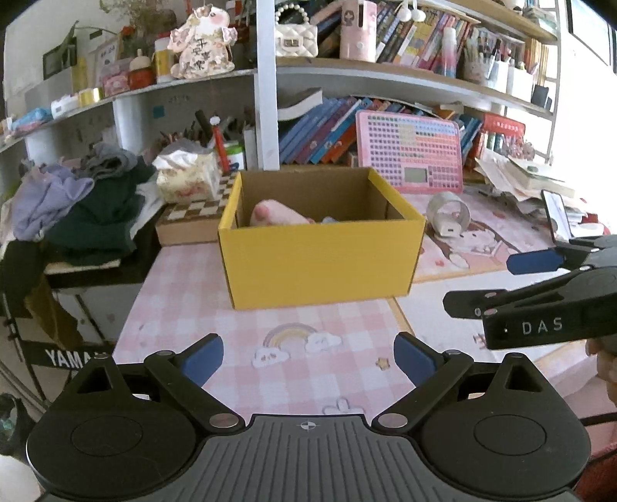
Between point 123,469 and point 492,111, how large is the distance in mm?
1331

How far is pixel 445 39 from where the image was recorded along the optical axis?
0.539m

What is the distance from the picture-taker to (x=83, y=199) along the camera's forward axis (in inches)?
17.67

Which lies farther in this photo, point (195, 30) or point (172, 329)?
point (195, 30)

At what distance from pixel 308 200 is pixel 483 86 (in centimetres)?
61.7

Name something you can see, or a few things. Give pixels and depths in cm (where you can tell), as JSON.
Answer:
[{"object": "pink plush toy", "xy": [276, 214], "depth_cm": 43.3}, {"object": "pink keyboard toy", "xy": [410, 151], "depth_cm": 68.7}, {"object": "phone", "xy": [557, 216]}, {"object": "clear cup", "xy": [449, 216]}, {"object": "tissue box", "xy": [189, 178], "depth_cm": 49.5}, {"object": "yellow cardboard box", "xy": [319, 263], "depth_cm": 33.6}]

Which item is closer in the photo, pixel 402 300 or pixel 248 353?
pixel 248 353

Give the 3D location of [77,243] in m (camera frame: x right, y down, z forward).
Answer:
(-0.424, -0.042, 0.400)

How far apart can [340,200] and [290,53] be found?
376 millimetres

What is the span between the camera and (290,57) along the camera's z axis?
20.81 inches

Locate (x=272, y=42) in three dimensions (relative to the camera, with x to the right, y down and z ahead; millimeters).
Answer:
(-80, -487, 486)

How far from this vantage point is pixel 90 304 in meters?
0.910

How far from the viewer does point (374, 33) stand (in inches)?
19.52

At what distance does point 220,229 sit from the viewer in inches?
11.61

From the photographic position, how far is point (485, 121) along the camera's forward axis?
28.74 inches

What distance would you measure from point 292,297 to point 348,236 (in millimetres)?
107

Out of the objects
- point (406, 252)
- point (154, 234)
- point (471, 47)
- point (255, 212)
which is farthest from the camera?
point (471, 47)

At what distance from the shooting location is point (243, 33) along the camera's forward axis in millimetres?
512
